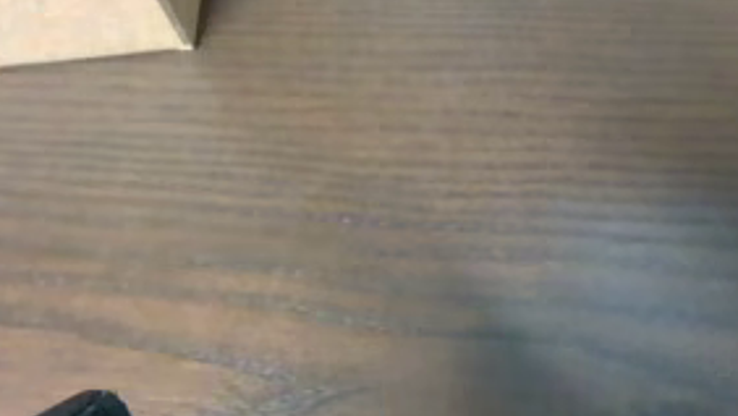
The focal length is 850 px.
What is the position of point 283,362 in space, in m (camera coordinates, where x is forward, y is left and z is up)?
(0.209, 0.018, -0.036)

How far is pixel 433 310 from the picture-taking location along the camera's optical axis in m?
0.206

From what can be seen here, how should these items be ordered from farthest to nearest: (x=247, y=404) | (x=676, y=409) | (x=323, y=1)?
1. (x=323, y=1)
2. (x=247, y=404)
3. (x=676, y=409)

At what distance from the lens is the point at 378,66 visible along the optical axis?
24.5 cm

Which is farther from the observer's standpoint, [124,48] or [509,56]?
[124,48]

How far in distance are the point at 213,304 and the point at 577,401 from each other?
0.091 metres

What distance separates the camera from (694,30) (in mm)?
230

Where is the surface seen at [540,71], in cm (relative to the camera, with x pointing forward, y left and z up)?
(23.4, -4.9, 3.8)

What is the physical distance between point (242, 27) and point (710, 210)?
146mm

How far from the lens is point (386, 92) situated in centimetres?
24.0

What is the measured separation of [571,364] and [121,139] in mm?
138

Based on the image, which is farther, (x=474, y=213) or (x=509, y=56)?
(x=509, y=56)

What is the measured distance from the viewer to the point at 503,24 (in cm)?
24.4

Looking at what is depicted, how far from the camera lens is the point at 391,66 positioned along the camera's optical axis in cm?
24.4

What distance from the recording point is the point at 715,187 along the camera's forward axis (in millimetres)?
206

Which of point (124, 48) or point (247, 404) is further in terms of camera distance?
point (124, 48)

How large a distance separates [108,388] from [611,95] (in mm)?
144

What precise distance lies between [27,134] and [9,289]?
1.85 inches

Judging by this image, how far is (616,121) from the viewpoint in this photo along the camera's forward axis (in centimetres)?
22.1

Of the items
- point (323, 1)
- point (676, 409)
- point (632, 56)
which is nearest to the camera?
point (676, 409)

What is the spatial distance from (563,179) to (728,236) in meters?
0.044

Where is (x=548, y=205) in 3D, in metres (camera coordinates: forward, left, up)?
(0.213, -0.046, 0.001)

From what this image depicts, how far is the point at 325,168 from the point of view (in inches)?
9.14
